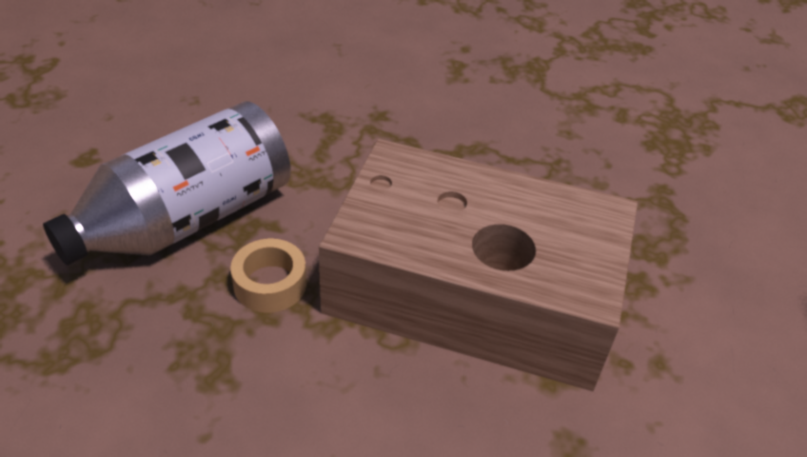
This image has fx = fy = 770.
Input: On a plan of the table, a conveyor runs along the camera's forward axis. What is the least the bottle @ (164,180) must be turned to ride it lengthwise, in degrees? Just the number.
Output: 45
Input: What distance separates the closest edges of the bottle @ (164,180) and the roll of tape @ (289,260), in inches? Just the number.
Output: 1.2
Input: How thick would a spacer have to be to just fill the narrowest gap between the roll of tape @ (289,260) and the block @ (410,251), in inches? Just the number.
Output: 0.7
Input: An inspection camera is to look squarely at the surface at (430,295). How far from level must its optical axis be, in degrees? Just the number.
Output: 0
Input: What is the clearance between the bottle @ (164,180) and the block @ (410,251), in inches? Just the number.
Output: 2.3
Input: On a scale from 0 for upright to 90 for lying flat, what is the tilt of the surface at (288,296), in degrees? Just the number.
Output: 0
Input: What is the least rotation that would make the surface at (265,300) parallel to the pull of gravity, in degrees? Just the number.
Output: 0
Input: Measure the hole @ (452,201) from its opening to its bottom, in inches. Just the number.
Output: 0.2
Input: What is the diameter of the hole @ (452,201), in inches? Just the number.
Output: 0.7
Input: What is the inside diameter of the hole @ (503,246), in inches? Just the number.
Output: 1.5
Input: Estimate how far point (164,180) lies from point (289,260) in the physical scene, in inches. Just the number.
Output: 3.7
